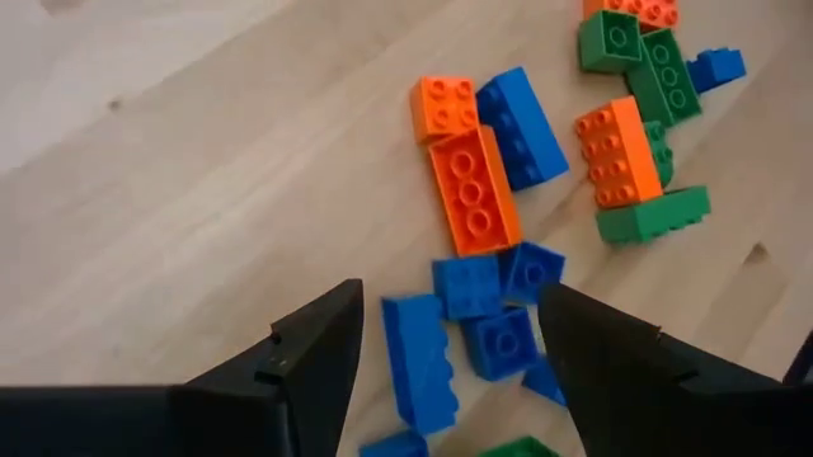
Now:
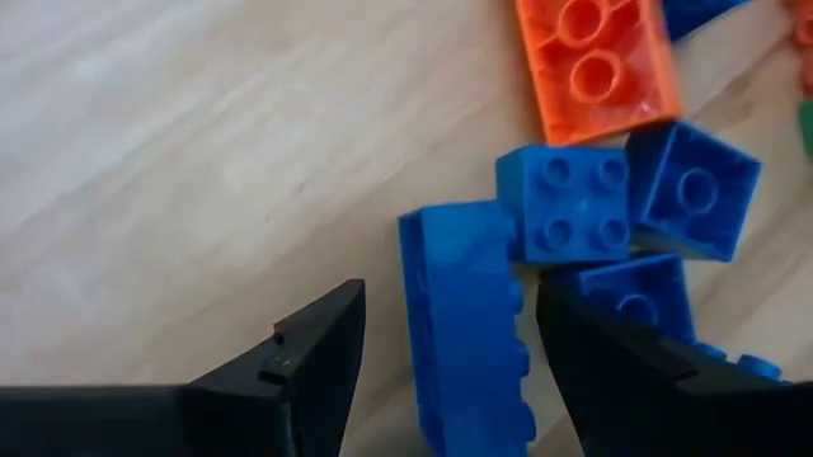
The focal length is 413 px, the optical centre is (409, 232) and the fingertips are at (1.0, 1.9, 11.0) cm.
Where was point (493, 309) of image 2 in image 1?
[432, 344]
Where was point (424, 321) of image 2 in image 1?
[400, 353]
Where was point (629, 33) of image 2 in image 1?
[493, 202]
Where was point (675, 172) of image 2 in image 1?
[523, 265]
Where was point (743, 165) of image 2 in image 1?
[556, 259]
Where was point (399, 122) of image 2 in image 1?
[379, 245]
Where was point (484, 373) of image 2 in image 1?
[431, 377]
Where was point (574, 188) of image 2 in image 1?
[472, 279]
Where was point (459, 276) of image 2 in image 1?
[416, 330]
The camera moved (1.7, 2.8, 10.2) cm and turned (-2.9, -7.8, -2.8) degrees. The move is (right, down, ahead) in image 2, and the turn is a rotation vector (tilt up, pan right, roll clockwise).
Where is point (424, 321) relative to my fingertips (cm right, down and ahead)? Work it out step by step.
Match in image 1: (400, 353)
Lens distortion: small
Corrected for the turn = (400, 353) rotated by (2.9, 7.8, 2.8) degrees = (451, 332)
Shift in x = 451 - 424 = 27 px
Pixels from centre = 451 - 409 = 42 px
Depth = (focal length · move right - pixels from centre · move ahead) / shift = (413 · 1.7 - 42 · 10.2) / 27 = (702.1 - 428.4) / 27 = 273.7 / 27 = 10.1 cm
Right of the camera = (x - centre x) · depth / focal length = (424 - 409) · 10.1 / 413 = 0.4 cm
Down from the camera = (y - centre y) · depth / focal length = (321 - 232) · 10.1 / 413 = 2.2 cm
From the fingertips = (right, down, depth) - fingertips = (0.4, 2.2, 10.1) - (1.0, 1.9, 11.0) = (-0.6, 0.3, -0.9) cm
Is that point where the fingertips would close? yes
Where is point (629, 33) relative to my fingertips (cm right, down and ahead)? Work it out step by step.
Match in image 1: (493, 202)
Lens distortion: small
Corrected for the turn = (493, 202) rotated by (2.9, 7.8, 2.8) degrees = (556, 185)
Shift in y = 185 - 33 = 152 px
Pixels from centre = 185 - 232 = -47 px
Depth = (focal length · move down - pixels from centre · move ahead) / shift = (413 · 2.8 - (-47) · 10.2) / 152 = (1156.4 - (-479.4)) / 152 = 1635.8 / 152 = 10.8 cm
Right of the camera = (x - centre x) · depth / focal length = (629 - 409) · 10.8 / 413 = 5.8 cm
Down from the camera = (y - centre y) · depth / focal length = (33 - 232) · 10.8 / 413 = -5.2 cm
From the fingertips = (right, down, depth) - fingertips = (5.8, -5.2, 10.8) - (1.0, 1.9, 11.0) = (4.8, -7.1, -0.2) cm
Is that point where the fingertips would close? no
